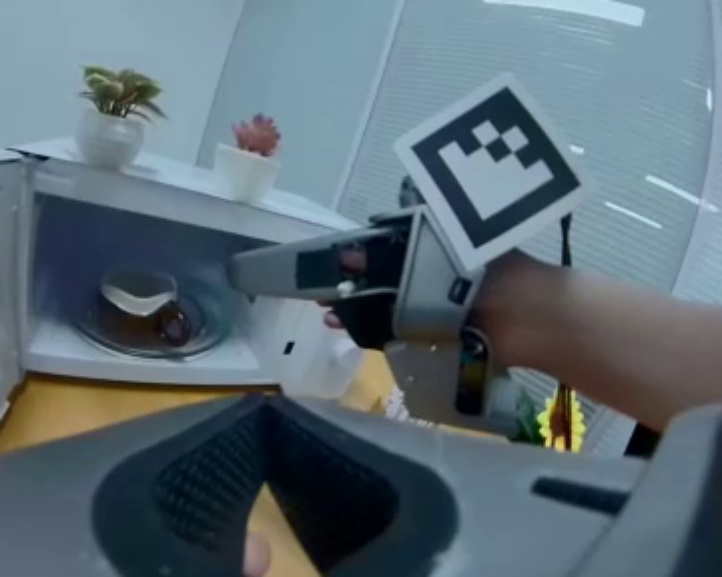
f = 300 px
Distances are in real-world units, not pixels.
### Distance of the spot at (x=345, y=393) relative to the spot at (x=414, y=307)?
Approximately 407 millimeters.

### Taking 79 millimeters as the threshold, is the spot at (x=23, y=375) beyond it from the camera?
Yes.

### The spot at (x=345, y=393) vs the spot at (x=189, y=3), which is nearer the lens?
The spot at (x=345, y=393).

### Can you see whether the spot at (x=185, y=131) or the spot at (x=414, y=307) is farther from the camera?
The spot at (x=185, y=131).

### Depth estimate for the spot at (x=173, y=83), please.
Approximately 1268 millimeters.

